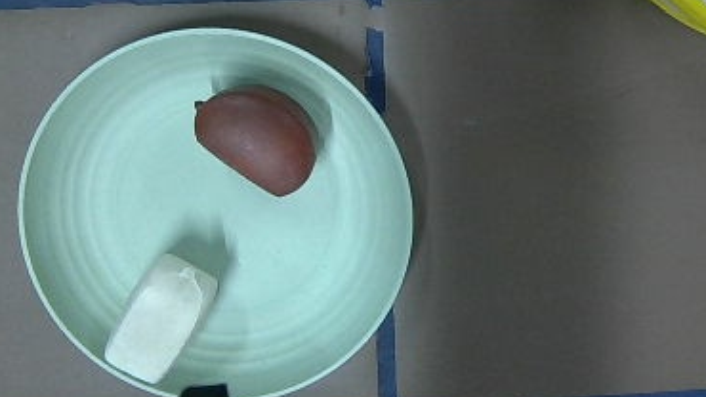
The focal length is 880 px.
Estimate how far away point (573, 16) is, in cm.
46.6
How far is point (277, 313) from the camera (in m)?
0.486
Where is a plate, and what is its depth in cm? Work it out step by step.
Location: (329, 260)
Endpoints: (20, 198), (413, 231)
Apparent span = sqrt((413 - 20)^2 + (231 - 198)^2) = 394 px
True span: about 20.0 cm
Depth = focal length * true span / apparent span = 880 * 20.0 / 394 = 44.7 cm
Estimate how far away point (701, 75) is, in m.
0.474
